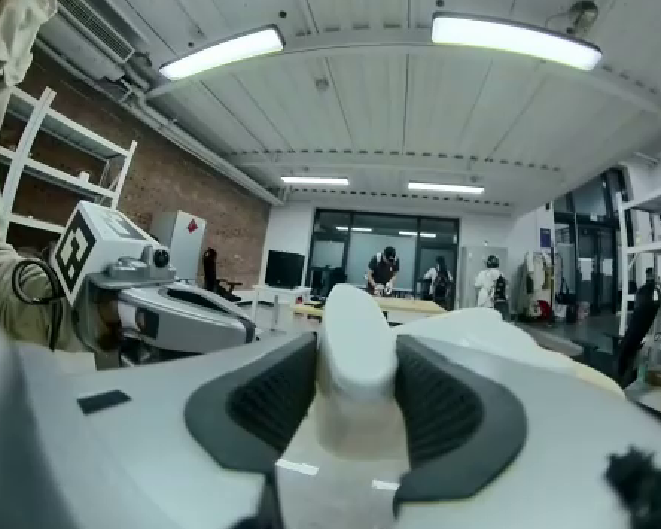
The camera sees the spot at pixel column 323, row 231 at a depth of 5.20 m.
Between the spot at pixel column 311, row 97 and the spot at pixel column 230, row 245, the greater distance from the camera belongs to the spot at pixel column 230, row 245.
The estimated depth of the spot at pixel column 246, row 119 from the camera is 2.59 m.
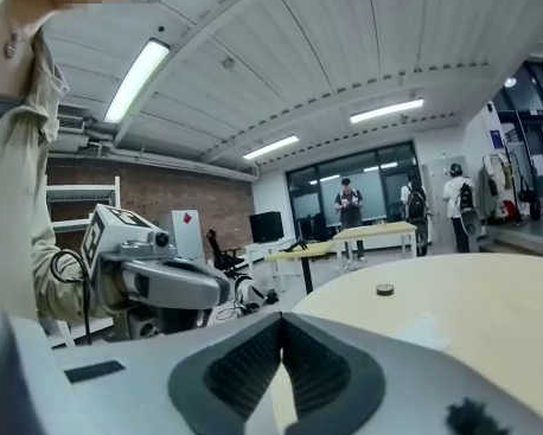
The camera sees the spot at pixel column 259, row 178 at a depth of 5.18 m.
Between the spot at pixel column 393, row 81 and the spot at pixel column 389, row 275, the greater distance from the camera belongs to the spot at pixel column 393, row 81.
The estimated depth of the spot at pixel column 344, row 127 from the camera is 3.46 m.
